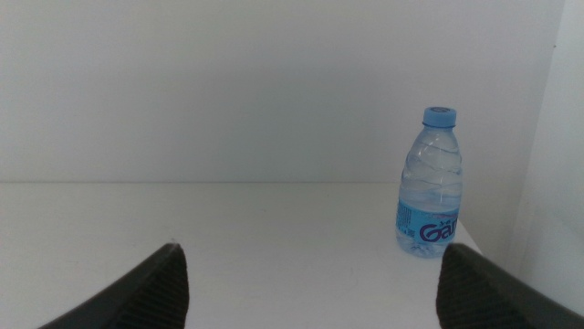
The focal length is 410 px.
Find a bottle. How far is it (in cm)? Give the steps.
Position in the image: (431, 186)
Edge pixels: (422, 257), (441, 107)
Span in the image = sqrt((441 - 422)^2 + (257 - 107)^2) = 151 px
True span: about 16.5 cm
Depth = focal length * true span / span in the image = 410 * 16.5 / 151 = 44.8 cm
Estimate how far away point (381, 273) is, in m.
0.44
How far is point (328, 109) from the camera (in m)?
0.62
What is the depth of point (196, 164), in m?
0.66
